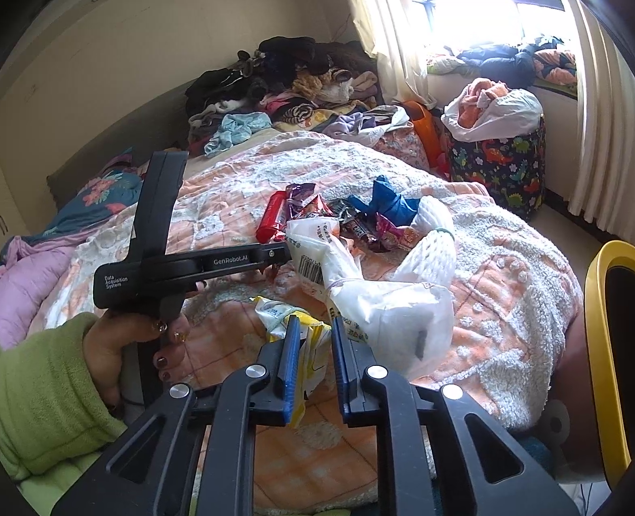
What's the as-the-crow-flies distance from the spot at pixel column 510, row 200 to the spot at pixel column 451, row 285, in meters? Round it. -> Approx. 1.01 meters.
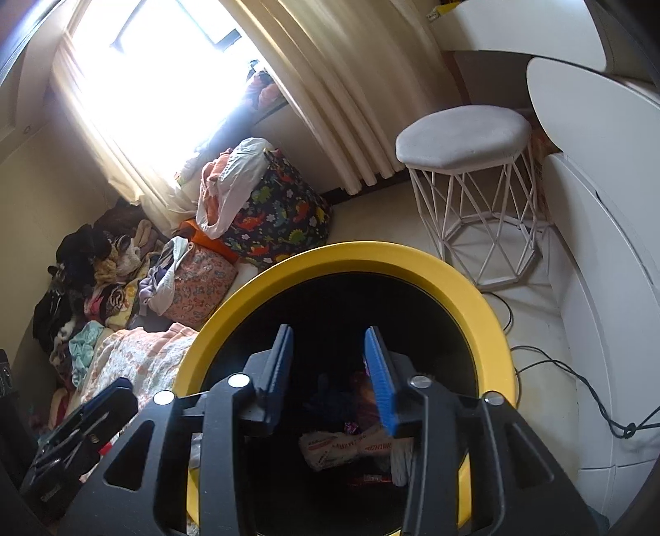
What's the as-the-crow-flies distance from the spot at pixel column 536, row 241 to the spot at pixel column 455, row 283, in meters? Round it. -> Approx. 0.74 meters.
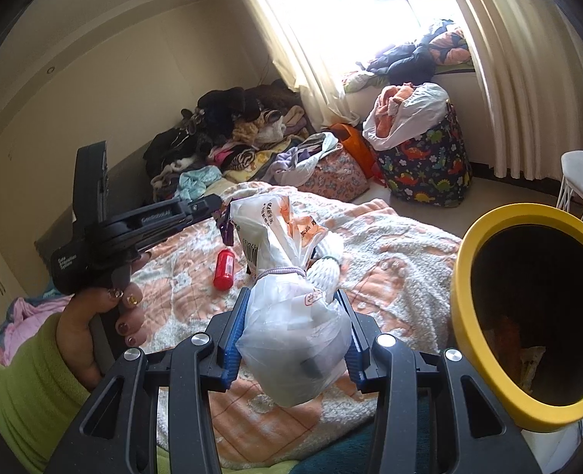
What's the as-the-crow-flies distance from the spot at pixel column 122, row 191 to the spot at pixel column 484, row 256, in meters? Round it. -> Approx. 2.50 meters.
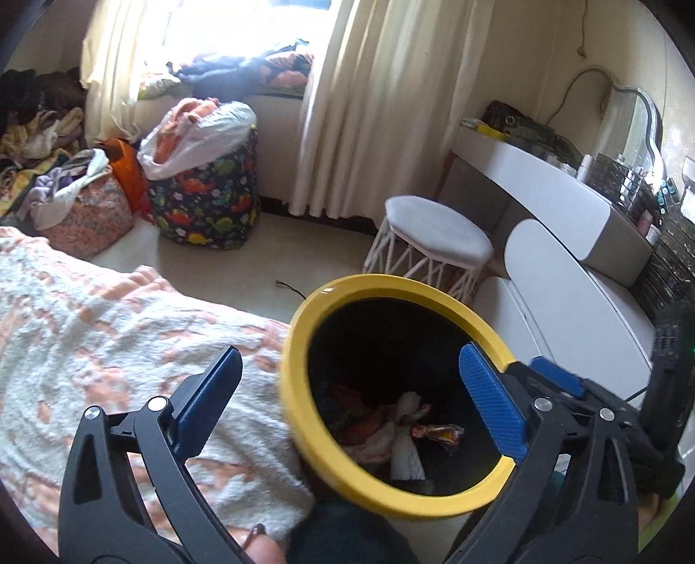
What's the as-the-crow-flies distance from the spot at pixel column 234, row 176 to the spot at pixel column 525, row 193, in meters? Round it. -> Approx. 1.00 meters.
